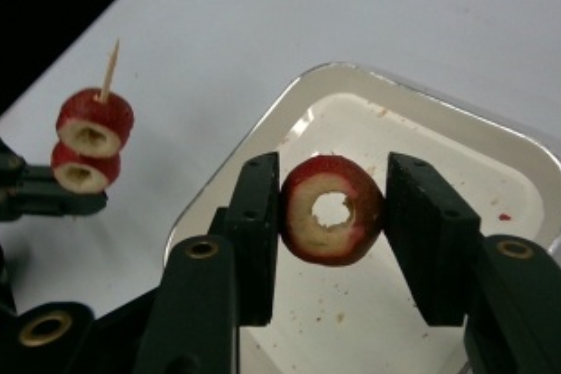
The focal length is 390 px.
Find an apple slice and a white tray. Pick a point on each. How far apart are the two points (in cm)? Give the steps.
Apple slice: pixel (329, 244), depth ≈ 8.2 cm
White tray: pixel (349, 327), depth ≈ 16.5 cm
Offset across the image ≈ 5.5 cm
Depth offset = 16.5 - 8.2 = 8.3 cm
Distance = √(offset across the image² + depth offset²) = √(5.5² + 8.3²) = 10.0 cm
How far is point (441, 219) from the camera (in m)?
0.07
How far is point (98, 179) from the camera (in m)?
0.19
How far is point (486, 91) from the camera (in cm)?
19.1
